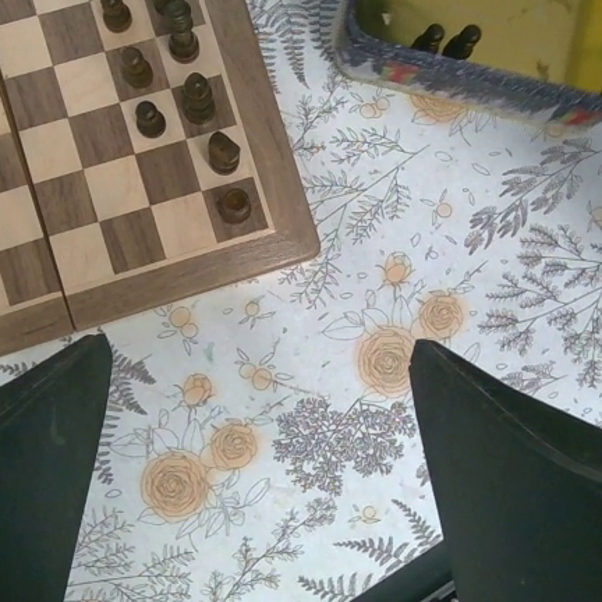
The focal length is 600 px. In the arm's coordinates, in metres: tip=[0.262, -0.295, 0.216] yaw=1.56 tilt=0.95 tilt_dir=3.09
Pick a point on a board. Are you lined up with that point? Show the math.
Board: at (57, 208)
Where the gripper would land if lowered straight down: (245, 332)
Gap right in the picture ≈ -0.105 m
Gap up in the picture ≈ 0.068 m
Picture right, in the arm's axes = (cos(yaw), sin(yaw)) = (cos(1.56), sin(1.56)) = (0.011, 1.000)
Picture up, in the arm's axes = (-sin(yaw), cos(yaw)) = (-1.000, 0.011)
Move = gap right × picture right + gap up × picture up = -0.105 × (0.011, 1.000) + 0.068 × (-1.000, 0.011) = (-0.069, -0.104) m
Target = tip + move = (0.262, -0.295) + (-0.069, -0.104) = (0.193, -0.399) m
Length of the move = √((-0.069)² + (-0.104)²) = 0.125 m
Lined up (within 0.02 m)? 0.125 ≥ 0.02, so no
